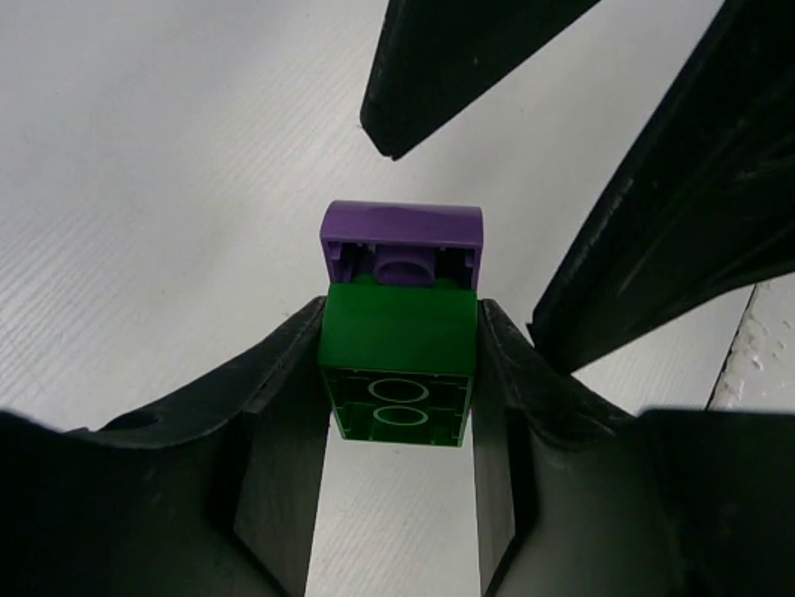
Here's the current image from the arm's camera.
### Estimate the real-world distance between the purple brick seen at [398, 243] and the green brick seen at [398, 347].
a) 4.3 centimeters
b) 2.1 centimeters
b

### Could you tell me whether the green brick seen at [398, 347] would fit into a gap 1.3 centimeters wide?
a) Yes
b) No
b

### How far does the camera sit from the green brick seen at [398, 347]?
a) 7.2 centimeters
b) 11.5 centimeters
b

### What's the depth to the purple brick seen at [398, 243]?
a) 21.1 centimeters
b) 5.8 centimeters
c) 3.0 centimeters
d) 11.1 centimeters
d

